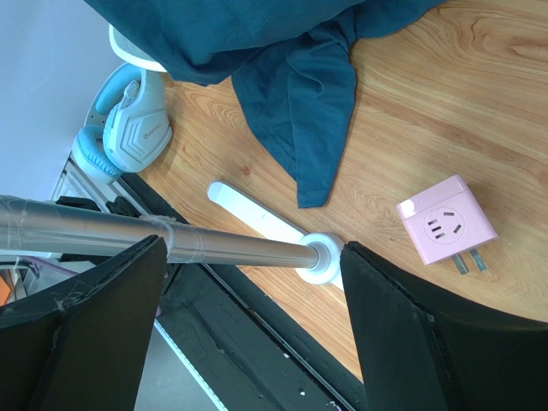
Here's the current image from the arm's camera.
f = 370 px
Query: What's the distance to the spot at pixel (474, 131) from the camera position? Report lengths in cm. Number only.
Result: 36.4
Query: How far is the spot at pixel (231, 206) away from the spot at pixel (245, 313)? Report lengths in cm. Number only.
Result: 14.2
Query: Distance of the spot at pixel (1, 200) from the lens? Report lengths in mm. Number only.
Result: 133
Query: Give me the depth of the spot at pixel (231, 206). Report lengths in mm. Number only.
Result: 484
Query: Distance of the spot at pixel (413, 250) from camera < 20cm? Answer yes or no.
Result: No.
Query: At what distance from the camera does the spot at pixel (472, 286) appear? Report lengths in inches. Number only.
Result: 13.8
